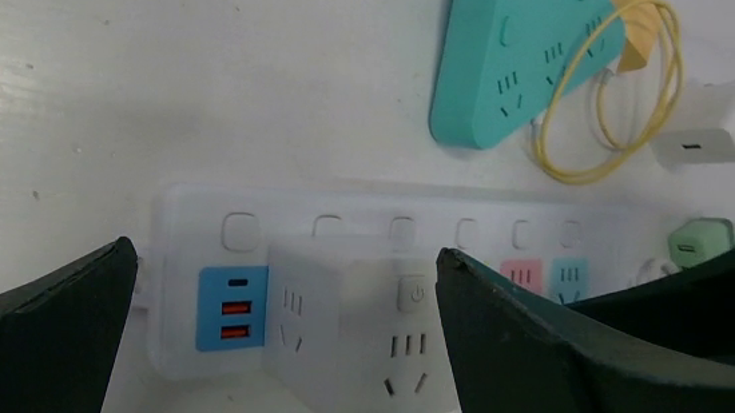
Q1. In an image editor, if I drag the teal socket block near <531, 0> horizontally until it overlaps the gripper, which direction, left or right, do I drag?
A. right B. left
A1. B

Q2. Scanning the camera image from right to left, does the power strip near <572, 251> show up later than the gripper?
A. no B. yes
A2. A

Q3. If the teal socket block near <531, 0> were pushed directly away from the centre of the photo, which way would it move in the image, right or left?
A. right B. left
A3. A

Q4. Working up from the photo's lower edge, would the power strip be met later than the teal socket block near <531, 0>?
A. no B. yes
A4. A

